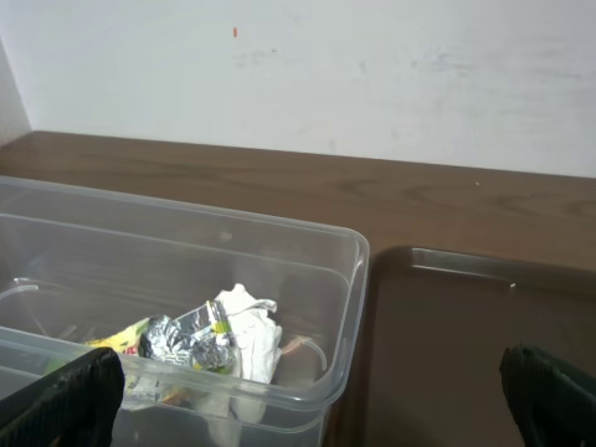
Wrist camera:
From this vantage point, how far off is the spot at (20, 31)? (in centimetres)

Around 60.1 centimetres

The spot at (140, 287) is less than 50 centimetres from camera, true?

Yes

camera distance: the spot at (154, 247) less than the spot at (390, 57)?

Yes

